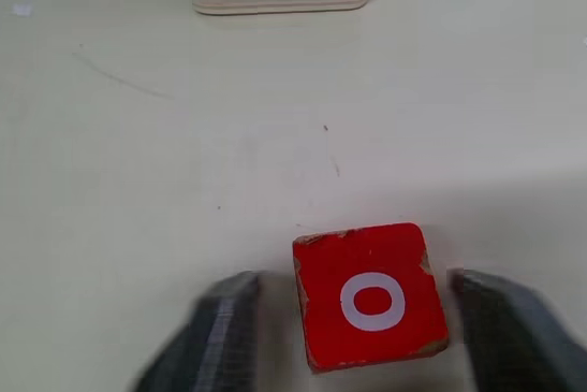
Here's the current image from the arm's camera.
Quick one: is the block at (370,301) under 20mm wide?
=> no
